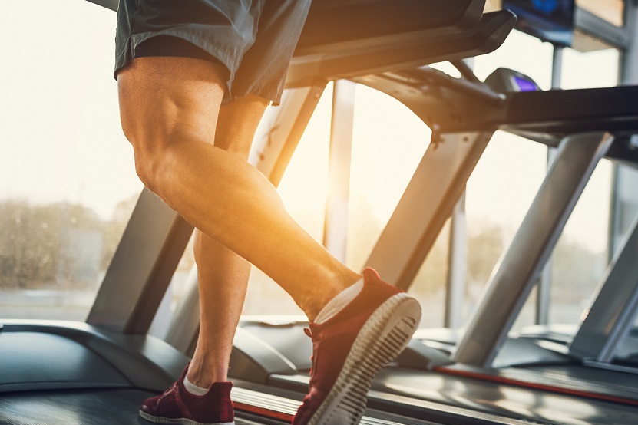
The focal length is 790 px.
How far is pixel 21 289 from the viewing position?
10.9ft

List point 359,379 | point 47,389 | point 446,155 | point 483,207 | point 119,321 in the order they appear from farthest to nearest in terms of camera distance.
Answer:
point 483,207, point 446,155, point 119,321, point 47,389, point 359,379

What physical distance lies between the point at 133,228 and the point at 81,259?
1.08 m

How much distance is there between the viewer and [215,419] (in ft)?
5.23

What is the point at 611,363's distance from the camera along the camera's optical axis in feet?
12.3

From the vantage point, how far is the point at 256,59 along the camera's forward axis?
1.47 meters

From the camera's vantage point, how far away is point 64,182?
11.1 ft

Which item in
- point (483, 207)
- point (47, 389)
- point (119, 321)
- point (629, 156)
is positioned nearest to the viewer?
point (47, 389)

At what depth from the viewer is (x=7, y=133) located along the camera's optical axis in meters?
3.18

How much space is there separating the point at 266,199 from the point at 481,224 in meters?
4.35

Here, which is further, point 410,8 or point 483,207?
point 483,207

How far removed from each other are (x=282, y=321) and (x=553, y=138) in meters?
1.39

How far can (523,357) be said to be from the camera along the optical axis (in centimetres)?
348

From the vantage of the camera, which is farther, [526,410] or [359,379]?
[526,410]

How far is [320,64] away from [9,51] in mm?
1659

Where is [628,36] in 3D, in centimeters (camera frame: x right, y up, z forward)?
(277, 158, 702)

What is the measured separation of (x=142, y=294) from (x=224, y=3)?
136 cm

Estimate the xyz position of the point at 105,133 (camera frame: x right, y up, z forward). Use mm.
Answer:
(-930, 346, 3515)

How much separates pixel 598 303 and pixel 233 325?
262cm

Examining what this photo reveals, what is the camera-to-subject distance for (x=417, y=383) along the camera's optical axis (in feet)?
8.81

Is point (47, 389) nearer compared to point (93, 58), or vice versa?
point (47, 389)

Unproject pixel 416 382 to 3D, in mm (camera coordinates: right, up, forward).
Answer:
(339, -591, 2723)

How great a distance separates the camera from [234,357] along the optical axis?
264 cm
